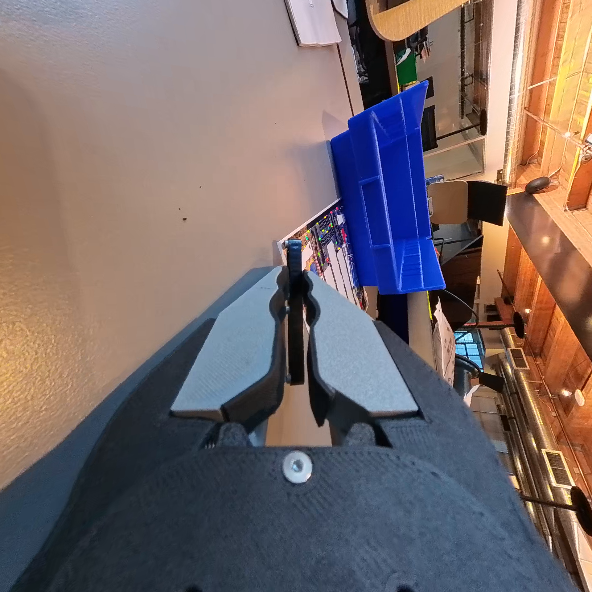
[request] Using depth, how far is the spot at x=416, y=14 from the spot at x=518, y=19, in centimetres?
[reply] roughly 675.2 cm
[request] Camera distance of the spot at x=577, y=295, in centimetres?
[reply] Estimated at 360.9 cm.
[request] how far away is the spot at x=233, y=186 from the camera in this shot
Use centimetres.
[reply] Roughly 12.7 cm.
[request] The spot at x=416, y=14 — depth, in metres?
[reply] 0.352 m from the camera.
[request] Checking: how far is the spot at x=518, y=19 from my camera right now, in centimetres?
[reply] Roughly 418.2 cm.
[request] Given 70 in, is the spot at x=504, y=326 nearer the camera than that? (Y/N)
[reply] N
